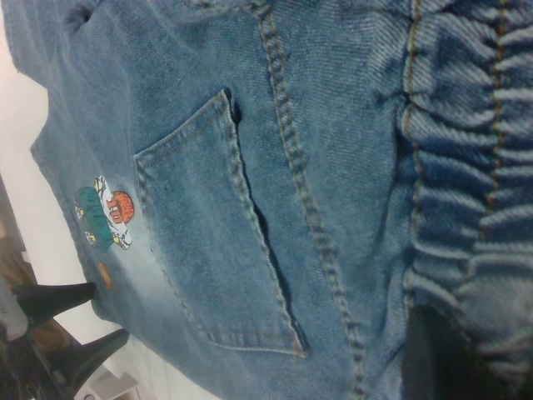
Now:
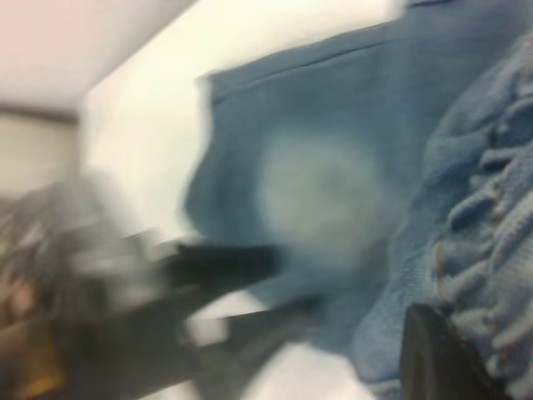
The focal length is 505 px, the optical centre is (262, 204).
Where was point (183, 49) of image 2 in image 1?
out of view
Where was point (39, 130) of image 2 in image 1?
out of view
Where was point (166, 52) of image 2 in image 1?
out of view
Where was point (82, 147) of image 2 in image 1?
out of view
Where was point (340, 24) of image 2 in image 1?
out of view
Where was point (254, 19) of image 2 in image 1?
out of view
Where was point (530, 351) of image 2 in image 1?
on the gripper
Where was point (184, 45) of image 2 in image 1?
out of view
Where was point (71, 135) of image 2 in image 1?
out of view
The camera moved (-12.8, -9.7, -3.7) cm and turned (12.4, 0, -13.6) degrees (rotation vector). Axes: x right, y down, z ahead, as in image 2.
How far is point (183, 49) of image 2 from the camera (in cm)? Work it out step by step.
Same point in image 1: out of view, so can't triangulate
Depth ≈ 56.9 cm
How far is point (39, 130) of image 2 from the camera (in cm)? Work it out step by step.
Same point in image 1: out of view, so can't triangulate
Depth ≈ 86.8 cm
